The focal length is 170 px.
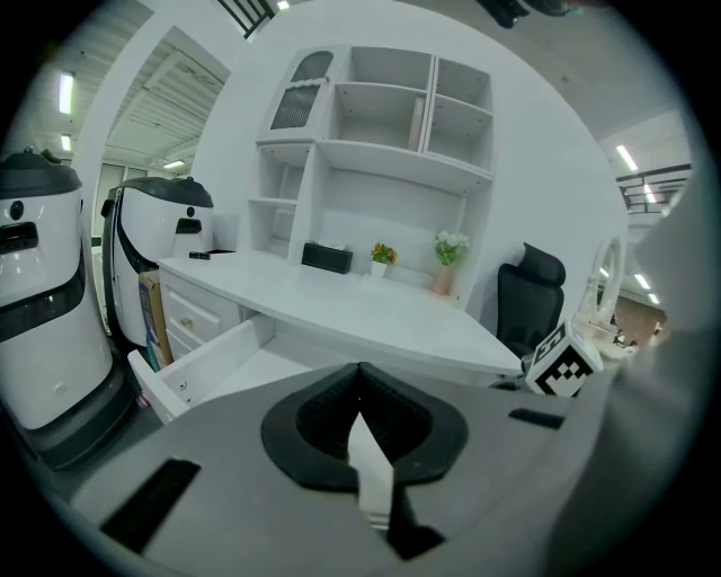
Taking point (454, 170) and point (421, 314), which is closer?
point (421, 314)

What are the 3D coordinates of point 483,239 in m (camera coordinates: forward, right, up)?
(0.520, 0.453, 0.161)

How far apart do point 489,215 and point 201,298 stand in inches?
35.67

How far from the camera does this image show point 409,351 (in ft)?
0.842

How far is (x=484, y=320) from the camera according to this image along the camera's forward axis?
0.817m

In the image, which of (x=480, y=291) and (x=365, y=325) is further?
(x=480, y=291)

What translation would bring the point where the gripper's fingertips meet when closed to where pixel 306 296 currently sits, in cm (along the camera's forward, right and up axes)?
(26.6, -12.4, 2.4)

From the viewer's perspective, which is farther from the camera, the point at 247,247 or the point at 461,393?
the point at 247,247

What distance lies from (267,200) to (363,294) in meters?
0.548

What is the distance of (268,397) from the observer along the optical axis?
2.52 inches

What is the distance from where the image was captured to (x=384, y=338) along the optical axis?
274mm

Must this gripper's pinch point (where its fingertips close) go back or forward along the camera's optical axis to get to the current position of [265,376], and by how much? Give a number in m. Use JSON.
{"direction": "forward", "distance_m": 0.164}

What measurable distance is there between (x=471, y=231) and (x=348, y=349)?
0.664 meters

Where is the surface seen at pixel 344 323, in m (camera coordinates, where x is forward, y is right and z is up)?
(0.293, -0.024, -0.070)

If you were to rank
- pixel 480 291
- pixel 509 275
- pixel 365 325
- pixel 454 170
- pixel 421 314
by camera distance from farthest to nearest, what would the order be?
1. pixel 480 291
2. pixel 509 275
3. pixel 454 170
4. pixel 421 314
5. pixel 365 325

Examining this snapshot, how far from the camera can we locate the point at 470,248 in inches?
23.95

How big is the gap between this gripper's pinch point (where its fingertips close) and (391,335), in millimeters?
192

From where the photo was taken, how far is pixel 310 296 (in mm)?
381

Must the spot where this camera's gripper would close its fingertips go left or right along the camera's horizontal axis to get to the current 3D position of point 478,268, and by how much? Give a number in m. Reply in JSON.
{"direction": "right", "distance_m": 0.432}

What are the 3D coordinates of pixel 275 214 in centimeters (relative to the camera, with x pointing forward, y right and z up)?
(84.5, -45.5, 38.4)

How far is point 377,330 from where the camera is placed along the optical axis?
29.7cm

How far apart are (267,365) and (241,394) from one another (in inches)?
11.58

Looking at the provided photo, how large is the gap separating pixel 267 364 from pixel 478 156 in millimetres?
1071

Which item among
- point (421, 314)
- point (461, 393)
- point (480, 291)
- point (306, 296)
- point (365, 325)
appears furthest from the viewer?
point (480, 291)

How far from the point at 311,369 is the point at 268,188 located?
32.92 inches

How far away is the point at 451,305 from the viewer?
0.610 metres

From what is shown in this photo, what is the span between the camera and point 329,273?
2.274ft
